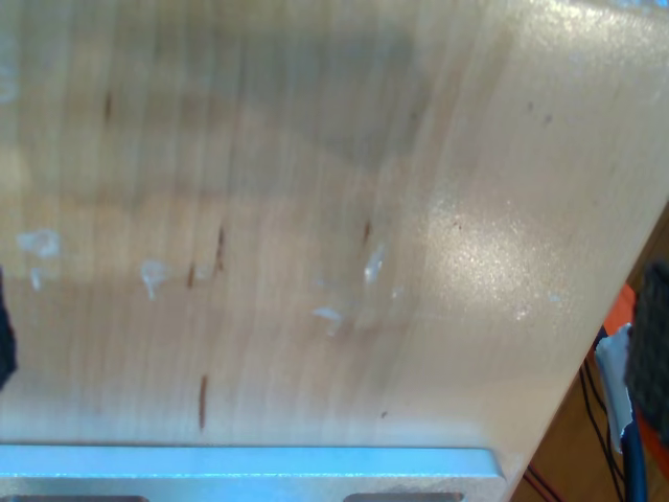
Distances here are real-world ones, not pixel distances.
What is the Euclidean distance between the spot at pixel 37,482 and the spot at pixel 286,331?

roughly 6.4 cm

How far away from the viewer does the spot at pixel 286,331 sit?

The depth is 13.4 cm.

What's the additional depth of the spot at pixel 37,482 compared with the spot at pixel 397,138?

The spot at pixel 37,482 sits 2.4 cm further back.

